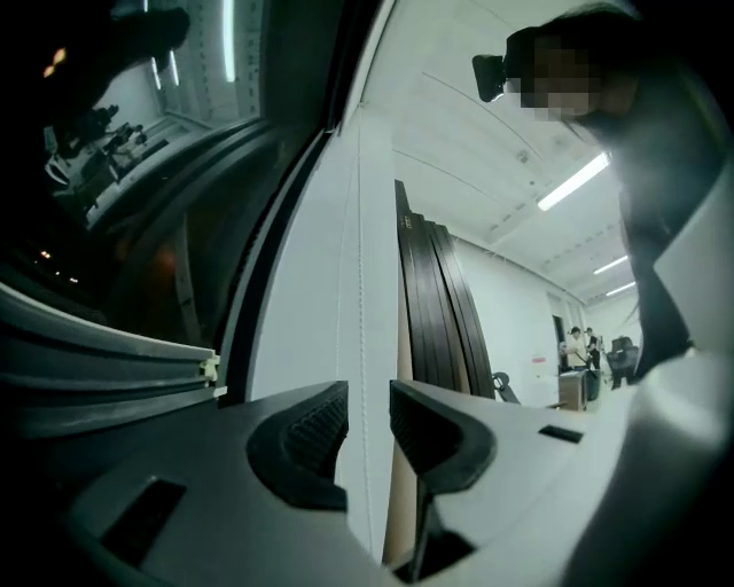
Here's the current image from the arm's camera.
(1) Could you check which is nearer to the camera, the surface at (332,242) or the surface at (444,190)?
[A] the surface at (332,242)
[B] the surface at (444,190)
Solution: [A] the surface at (332,242)
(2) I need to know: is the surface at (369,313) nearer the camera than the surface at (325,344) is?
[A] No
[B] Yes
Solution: [A] No
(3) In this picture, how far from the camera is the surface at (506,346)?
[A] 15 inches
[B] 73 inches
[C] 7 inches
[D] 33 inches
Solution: [B] 73 inches
